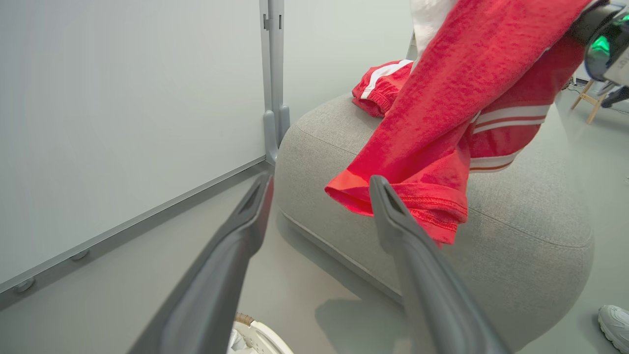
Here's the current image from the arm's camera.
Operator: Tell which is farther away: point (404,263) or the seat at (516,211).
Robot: the seat at (516,211)
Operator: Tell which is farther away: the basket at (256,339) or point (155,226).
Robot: point (155,226)
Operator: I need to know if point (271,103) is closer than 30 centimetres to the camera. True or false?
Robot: false
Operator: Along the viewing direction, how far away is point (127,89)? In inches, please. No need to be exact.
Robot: ~18 inches
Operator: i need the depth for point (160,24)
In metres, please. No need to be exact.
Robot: ~0.45 metres
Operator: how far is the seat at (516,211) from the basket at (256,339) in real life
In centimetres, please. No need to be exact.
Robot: ~42 centimetres
